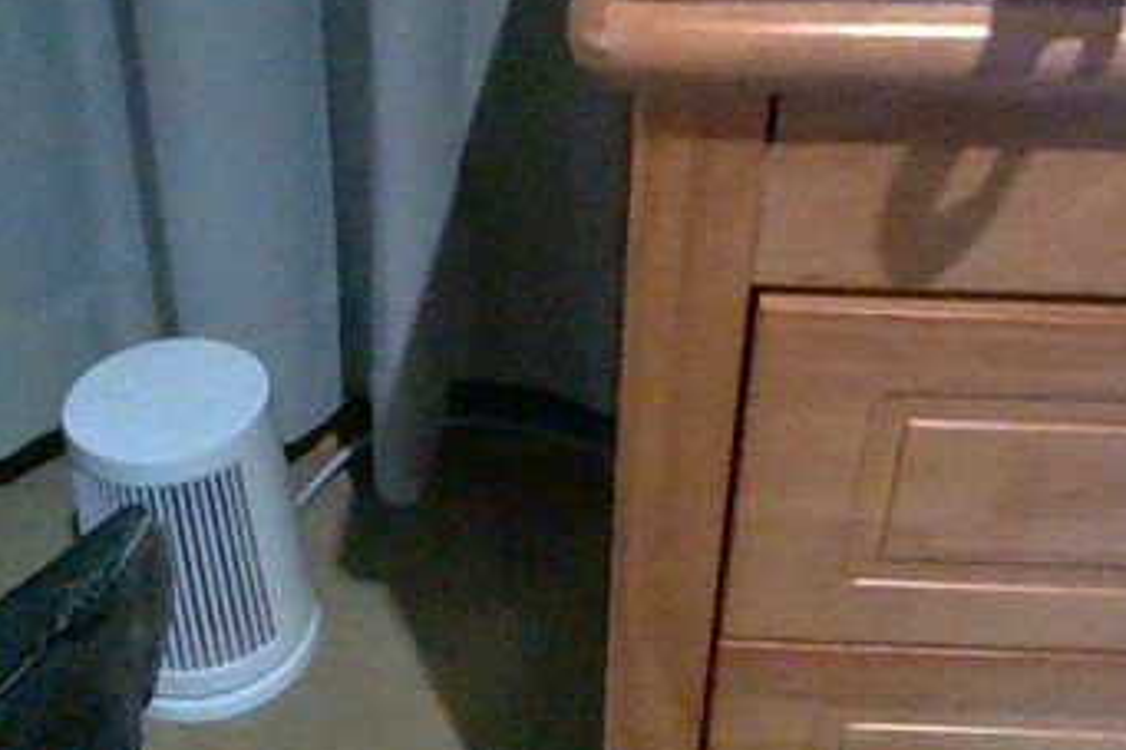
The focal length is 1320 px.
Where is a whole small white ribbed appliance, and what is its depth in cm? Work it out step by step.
Position in the image: (196, 530)
Opposite edges: (149, 342), (232, 716)
Size in pixels = sqrt((232 - 149)^2 + (716 - 342)^2) = 383 px
Physical size: about 22.5 cm
Depth = focal length * physical size / size in pixels = 1320 * 22.5 / 383 = 77.5 cm
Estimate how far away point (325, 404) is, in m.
0.880
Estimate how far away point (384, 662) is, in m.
0.804
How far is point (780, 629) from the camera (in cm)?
46.1
